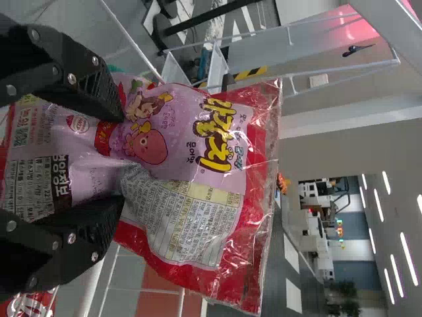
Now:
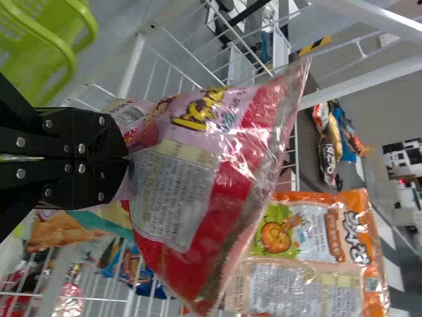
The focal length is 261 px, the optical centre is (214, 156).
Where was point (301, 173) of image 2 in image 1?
hidden
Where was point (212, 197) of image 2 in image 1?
moved
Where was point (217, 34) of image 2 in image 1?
[153, 37]
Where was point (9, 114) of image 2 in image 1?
on the gripper
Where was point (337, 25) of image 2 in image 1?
[274, 58]
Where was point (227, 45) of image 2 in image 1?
[163, 53]
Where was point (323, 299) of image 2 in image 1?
out of view
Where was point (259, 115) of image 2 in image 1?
moved
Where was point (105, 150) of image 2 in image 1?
moved
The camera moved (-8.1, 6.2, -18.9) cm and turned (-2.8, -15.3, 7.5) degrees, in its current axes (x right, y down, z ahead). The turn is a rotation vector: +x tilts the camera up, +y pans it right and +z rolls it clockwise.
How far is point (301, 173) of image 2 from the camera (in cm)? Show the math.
Same point in image 1: hidden, so can't triangulate
Estimated depth ≈ 112.2 cm
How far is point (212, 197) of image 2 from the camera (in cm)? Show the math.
Same point in image 1: it moved, so can't triangulate
Estimated depth ≈ 11.9 cm
